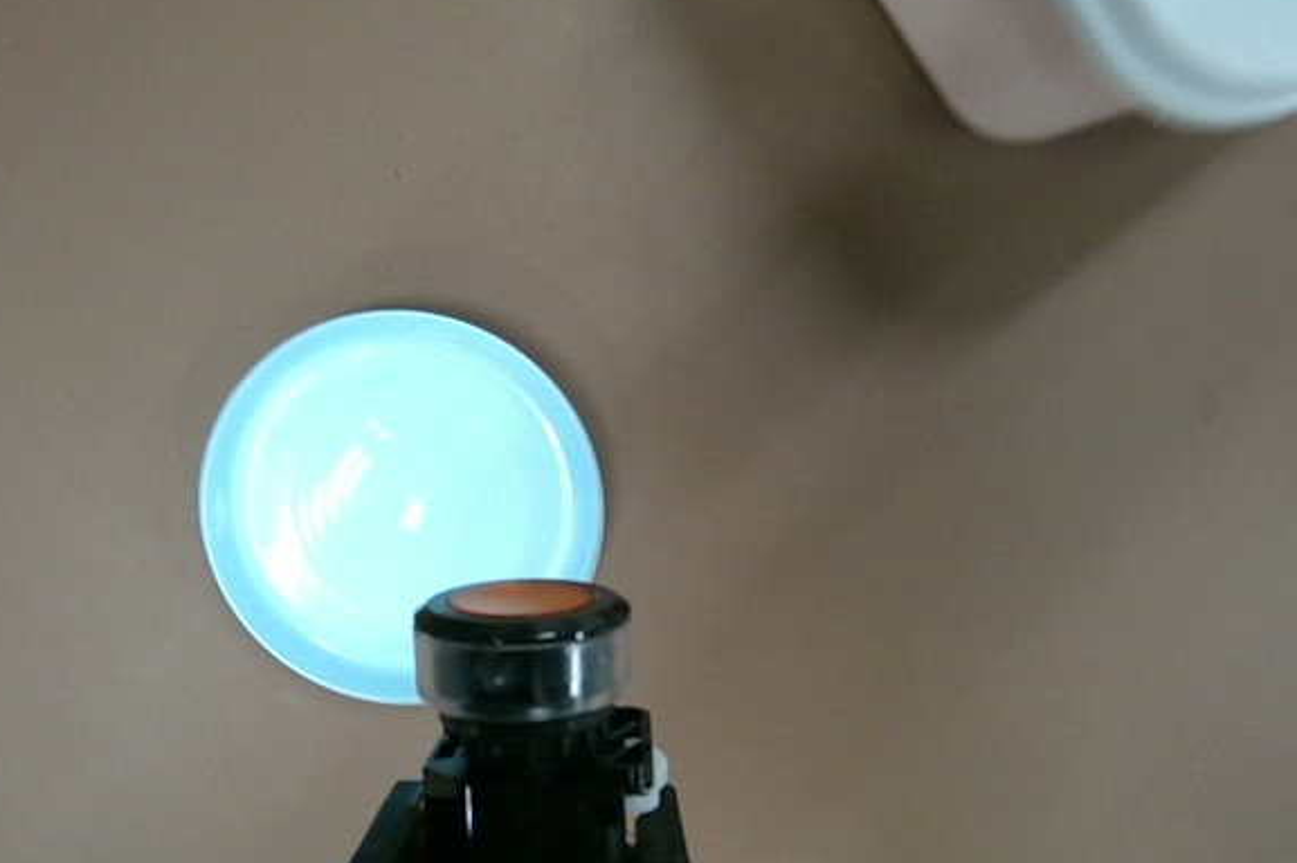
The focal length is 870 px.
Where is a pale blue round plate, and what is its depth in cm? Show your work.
Pixel: (394, 461)
Endpoints: (232, 605), (552, 380)
Size in pixels = sqrt((552 - 232)**2 + (605 - 380)**2) = 391 px
Real size ~ 18.4 cm
Depth = focal length * real size / size in pixels = 870 * 18.4 / 391 = 40.9 cm
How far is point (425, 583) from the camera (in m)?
0.43
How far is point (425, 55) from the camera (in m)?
0.39
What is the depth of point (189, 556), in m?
0.42
